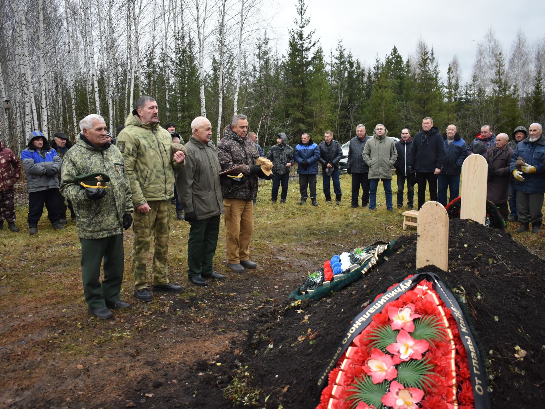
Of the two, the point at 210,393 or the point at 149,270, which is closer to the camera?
the point at 210,393

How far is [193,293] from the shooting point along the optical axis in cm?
534

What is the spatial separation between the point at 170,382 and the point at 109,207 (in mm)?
1947

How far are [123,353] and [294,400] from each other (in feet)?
6.02

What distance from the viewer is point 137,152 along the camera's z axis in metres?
4.83

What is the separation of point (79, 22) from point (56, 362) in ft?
86.8

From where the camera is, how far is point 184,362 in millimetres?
3679

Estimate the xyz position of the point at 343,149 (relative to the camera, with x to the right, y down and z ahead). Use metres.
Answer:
(3.85, -3.00, 22.59)

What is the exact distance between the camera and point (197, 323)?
14.8ft

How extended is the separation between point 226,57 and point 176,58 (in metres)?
5.86

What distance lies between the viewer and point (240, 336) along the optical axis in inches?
163

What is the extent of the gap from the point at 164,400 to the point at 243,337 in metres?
1.15

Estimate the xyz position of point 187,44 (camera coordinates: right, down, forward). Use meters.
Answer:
(-4.43, -8.35, 21.47)

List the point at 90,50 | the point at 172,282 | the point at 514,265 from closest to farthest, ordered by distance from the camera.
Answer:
the point at 514,265 → the point at 172,282 → the point at 90,50

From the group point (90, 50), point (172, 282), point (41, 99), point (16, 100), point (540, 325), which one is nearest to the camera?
point (540, 325)

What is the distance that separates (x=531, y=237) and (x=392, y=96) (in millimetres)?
25390

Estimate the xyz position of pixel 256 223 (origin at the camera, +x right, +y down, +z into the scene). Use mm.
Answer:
(-394, 448, 9923)

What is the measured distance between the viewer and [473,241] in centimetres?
385

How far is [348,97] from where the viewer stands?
35.5 meters

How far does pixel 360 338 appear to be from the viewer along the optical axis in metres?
2.67

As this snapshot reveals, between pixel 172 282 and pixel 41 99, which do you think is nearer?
pixel 172 282

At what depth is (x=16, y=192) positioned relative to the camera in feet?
45.9

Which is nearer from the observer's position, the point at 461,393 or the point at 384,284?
the point at 461,393
